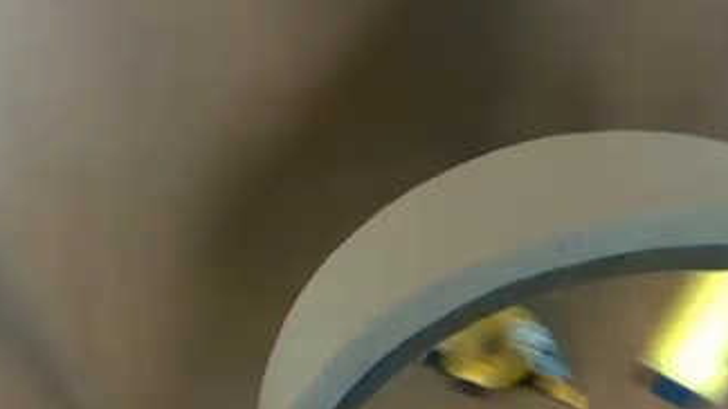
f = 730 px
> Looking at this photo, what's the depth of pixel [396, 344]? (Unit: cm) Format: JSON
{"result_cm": 7.2}
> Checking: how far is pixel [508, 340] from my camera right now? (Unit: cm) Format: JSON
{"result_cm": 24.1}
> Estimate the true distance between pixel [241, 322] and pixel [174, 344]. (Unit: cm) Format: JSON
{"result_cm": 2.1}
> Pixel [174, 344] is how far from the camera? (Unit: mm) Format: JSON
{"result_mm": 208}
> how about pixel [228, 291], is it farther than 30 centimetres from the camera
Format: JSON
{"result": false}
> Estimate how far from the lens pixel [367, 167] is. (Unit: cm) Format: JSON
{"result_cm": 21.9}
